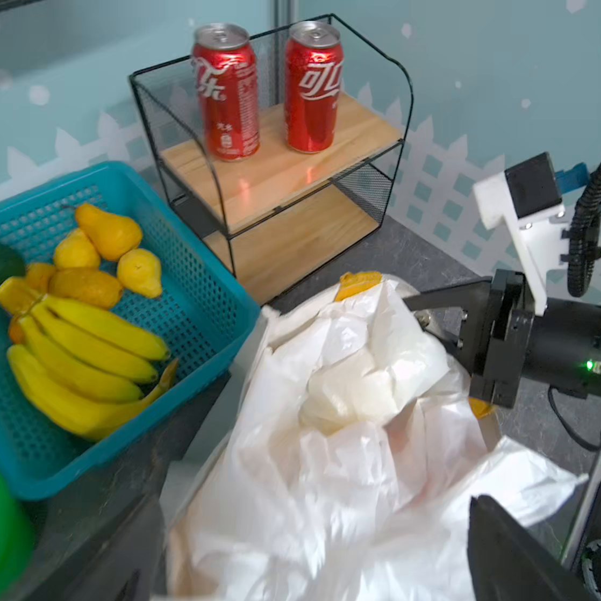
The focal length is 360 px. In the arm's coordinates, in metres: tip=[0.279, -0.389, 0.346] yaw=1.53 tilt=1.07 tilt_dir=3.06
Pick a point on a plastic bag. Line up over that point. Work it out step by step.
Plastic bag: at (325, 503)
Spot straight below the gripper: (293, 548)
Gap right in the picture ≈ 0.016 m
Gap up in the picture ≈ 0.019 m
Picture right, in the arm's axes = (cos(yaw), sin(yaw)) = (cos(1.53), sin(1.53)) = (0.041, 0.999)
Picture up, in the arm's axes = (-sin(yaw), cos(yaw)) = (-0.999, 0.041)
Move = gap right × picture right + gap up × picture up = 0.016 × (0.041, 0.999) + 0.019 × (-0.999, 0.041) = (-0.018, 0.017) m
Target = tip + move = (0.279, -0.389) + (-0.018, 0.017) = (0.261, -0.372) m
Distance to move = √((-0.018)² + 0.017²) = 0.025 m
Already lined up (within 0.02 m)? 0.025 ≥ 0.02, so no
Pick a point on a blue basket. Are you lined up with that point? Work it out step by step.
Blue basket: at (215, 313)
Spot straight below the gripper: (293, 548)
Gap right in the picture ≈ -0.100 m
Gap up in the picture ≈ 0.258 m
Picture right, in the arm's axes = (cos(yaw), sin(yaw)) = (cos(1.53), sin(1.53)) = (0.041, 0.999)
Picture up, in the arm's axes = (-sin(yaw), cos(yaw)) = (-0.999, 0.041)
Move = gap right × picture right + gap up × picture up = -0.100 × (0.041, 0.999) + 0.258 × (-0.999, 0.041) = (-0.262, -0.089) m
Target = tip + move = (0.279, -0.389) + (-0.262, -0.089) = (0.017, -0.478) m
Distance to move = √((-0.262)² + (-0.089)²) = 0.277 m
Lined up (within 0.02 m)? 0.277 ≥ 0.02, so no
